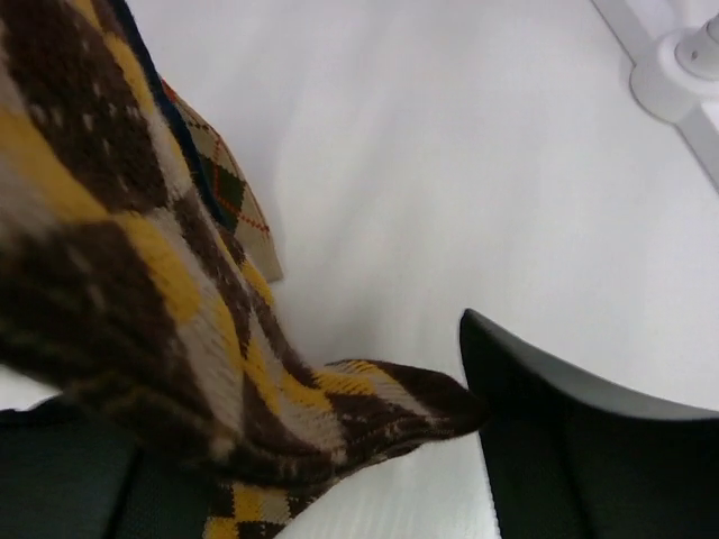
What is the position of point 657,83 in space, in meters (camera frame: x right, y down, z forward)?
(0.188, -0.119, 0.276)

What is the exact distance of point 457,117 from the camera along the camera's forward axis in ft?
0.921

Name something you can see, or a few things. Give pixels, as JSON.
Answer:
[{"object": "tan argyle sock", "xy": [230, 197]}]

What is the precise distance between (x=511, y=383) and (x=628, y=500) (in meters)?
0.040

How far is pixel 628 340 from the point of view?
228 mm

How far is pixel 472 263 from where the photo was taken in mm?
242

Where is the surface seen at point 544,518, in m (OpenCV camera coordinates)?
(0.035, 0.047, 0.084)

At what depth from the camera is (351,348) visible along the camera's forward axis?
221 mm

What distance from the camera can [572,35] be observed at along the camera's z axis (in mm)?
314

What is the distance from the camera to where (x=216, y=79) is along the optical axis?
0.936 ft

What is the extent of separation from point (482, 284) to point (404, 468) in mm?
101

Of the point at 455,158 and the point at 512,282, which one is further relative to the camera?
the point at 455,158

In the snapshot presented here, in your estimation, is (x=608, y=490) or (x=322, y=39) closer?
(x=608, y=490)

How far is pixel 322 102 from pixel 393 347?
163 mm

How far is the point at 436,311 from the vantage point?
0.755 ft

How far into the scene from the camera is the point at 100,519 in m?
0.068

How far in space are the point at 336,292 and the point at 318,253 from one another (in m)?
0.025

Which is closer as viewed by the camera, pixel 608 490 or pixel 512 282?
pixel 608 490
